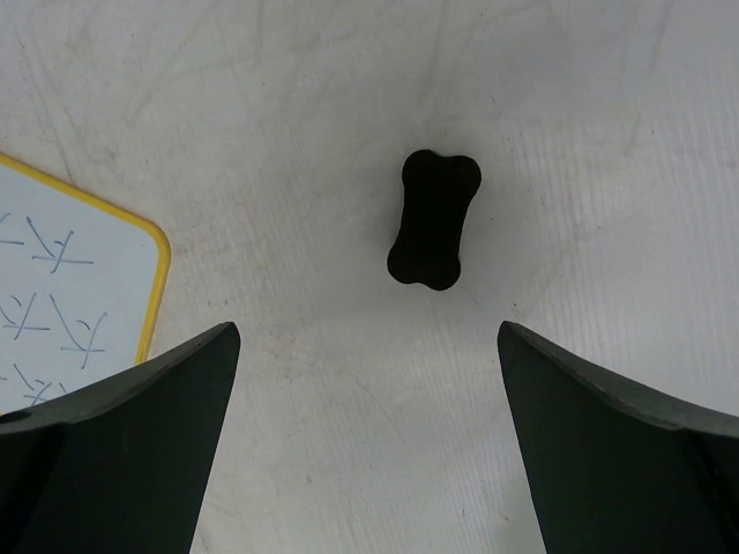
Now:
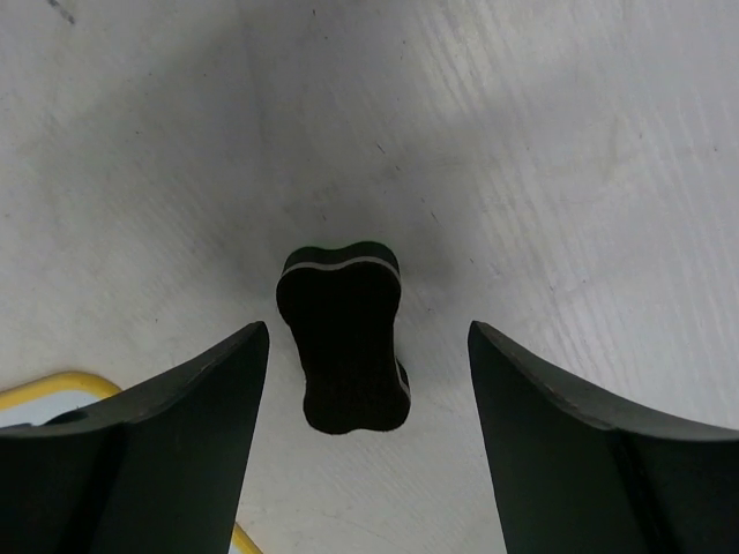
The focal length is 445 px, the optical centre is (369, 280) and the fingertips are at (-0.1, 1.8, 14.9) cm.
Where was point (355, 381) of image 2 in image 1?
[430, 242]
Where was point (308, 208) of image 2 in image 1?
[438, 125]
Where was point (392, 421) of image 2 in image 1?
[443, 283]
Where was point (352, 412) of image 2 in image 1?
[419, 268]
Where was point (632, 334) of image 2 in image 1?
[626, 280]
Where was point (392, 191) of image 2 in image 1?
[491, 128]
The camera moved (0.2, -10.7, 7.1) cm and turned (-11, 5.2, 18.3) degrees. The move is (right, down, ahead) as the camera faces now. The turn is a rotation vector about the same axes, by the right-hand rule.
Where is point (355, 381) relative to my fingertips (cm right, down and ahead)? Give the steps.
Match in image 1: (430, 242)
Lens distortion: small
Without the rotation = (430, 242) rotated by (11, -5.2, -18.3) degrees = (362, 144)
Disparity in y = 144 - 381 = -237 px
Pixels from centre = 144 - 280 = -136 px
Depth = (focal length × move down - pixels from centre × move ahead) / disparity = (445 × (-10.7) - (-136) × 7.1) / (-237) = (-4761.5 - (-965.6)) / (-237) = -3795.9 / (-237) = 16.0 cm
Right of the camera = (x - centre x) × depth / focal length = (355 - 369) × 16.0 / 445 = -0.5 cm
Down from the camera = (y - centre y) × depth / focal length = (381 - 280) × 16.0 / 445 = 3.6 cm
Offset = (right, down, depth) - fingertips = (-0.5, 3.6, 16.0) - (-0.1, 1.8, 14.9) = (-0.4, 1.8, 1.1) cm
Between the fingers? no
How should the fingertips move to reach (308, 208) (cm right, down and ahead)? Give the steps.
Match in image 1: (438, 125)
Lens distortion: small
Without the rotation = (438, 125) rotated by (11, -5.2, -18.3) degrees = (331, 14)
Disparity in y = 14 - 208 = -194 px
Pixels from centre = 14 - 280 = -266 px
Depth = (focal length × move down - pixels from centre × move ahead) / disparity = (445 × (-10.7) - (-266) × 7.1) / (-194) = (-4761.5 - (-1888.6)) / (-194) = -2872.9 / (-194) = 14.8 cm
Right of the camera = (x - centre x) × depth / focal length = (308 - 369) × 14.8 / 445 = -2.0 cm
Down from the camera = (y - centre y) × depth / focal length = (208 - 280) × 14.8 / 445 = -2.4 cm
Offset = (right, down, depth) - fingertips = (-2.0, -2.4, 14.8) - (-0.1, 1.8, 14.9) = (-1.9, -4.2, -0.1) cm
Between the fingers? no
